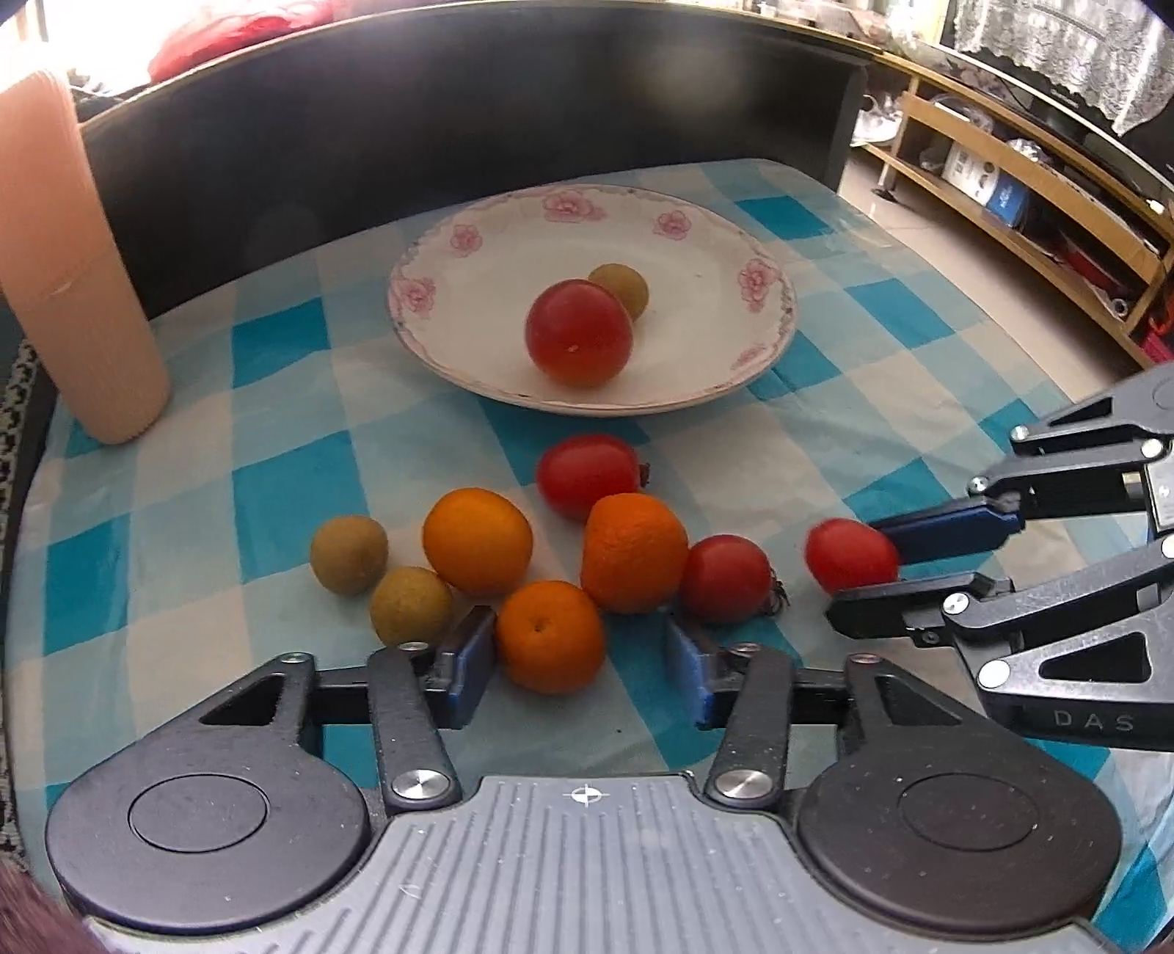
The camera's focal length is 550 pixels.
Prompt: Looking through the camera, how would the red fruit located at (577, 326) have to move, left/right, up/down and forward/back, to end up at the plate located at (719, 319)? I need it in cm. Round it.
Response: right: 7 cm, up: 2 cm and forward: 5 cm

Prompt: Starting at the blue checked cloth located at (161, 577) in the picture, would you move down or up to reach the plate located at (719, 319)?
Response: up

Prompt: Compared to the small yellow fruit located at (409, 601), is the blue checked cloth located at (161, 577) more to the left or to the right in this photo?
Response: left

Prompt: The plate located at (719, 319) is fixed in place. Closer to the camera or farther from it: which way does the blue checked cloth located at (161, 577) have to go to reach it?
Response: farther

Prompt: Would a 2 cm gap between the fingers be too small for the red fruit located at (577, 326)? Write 1 for yes and 0 for no.
Response: 1

Prompt: Which way does the plate located at (719, 319) need to move relative to the camera to reach the small yellow fruit located at (409, 601), farther or closer?
Response: closer

